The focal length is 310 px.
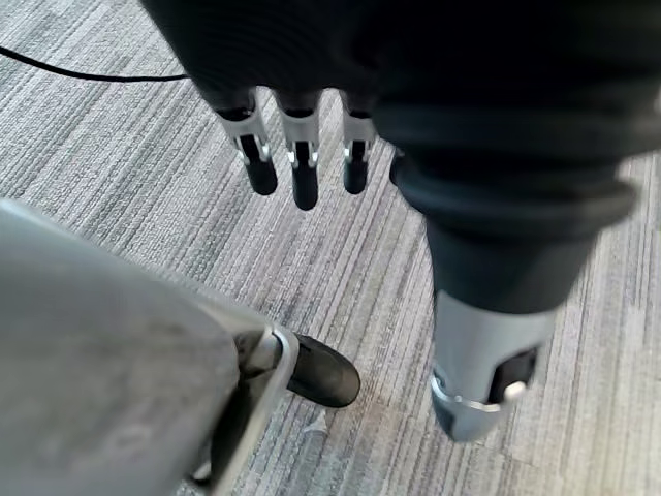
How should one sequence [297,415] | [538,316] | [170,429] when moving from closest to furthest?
[538,316] < [170,429] < [297,415]

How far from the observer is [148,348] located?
7.3 centimetres

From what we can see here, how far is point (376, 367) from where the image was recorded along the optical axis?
0.423 m

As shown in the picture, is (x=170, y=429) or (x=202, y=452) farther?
(x=202, y=452)

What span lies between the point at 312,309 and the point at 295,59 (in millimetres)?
382

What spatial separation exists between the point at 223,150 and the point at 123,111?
0.520 feet

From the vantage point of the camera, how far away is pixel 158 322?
0.249ft

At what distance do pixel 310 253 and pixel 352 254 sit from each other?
6.3cm

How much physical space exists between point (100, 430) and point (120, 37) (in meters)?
0.663

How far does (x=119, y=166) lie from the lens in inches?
17.50

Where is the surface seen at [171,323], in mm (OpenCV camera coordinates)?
(-42, 17, 79)

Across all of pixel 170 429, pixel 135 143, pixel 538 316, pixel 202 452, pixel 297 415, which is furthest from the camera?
pixel 135 143

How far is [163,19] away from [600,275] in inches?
26.96

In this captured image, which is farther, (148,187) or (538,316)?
(148,187)

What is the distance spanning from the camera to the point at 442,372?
7.5cm

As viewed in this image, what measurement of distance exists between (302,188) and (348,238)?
0.297 meters

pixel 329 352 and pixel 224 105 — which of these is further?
pixel 329 352

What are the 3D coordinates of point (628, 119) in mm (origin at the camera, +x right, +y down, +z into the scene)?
(40, -19, 43)

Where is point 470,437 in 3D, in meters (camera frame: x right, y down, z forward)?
(0.034, 0.047, 0.082)

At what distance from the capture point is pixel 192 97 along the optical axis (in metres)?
0.496

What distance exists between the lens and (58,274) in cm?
5.8

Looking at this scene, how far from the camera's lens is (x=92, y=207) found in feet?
1.388

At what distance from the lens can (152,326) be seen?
0.074m
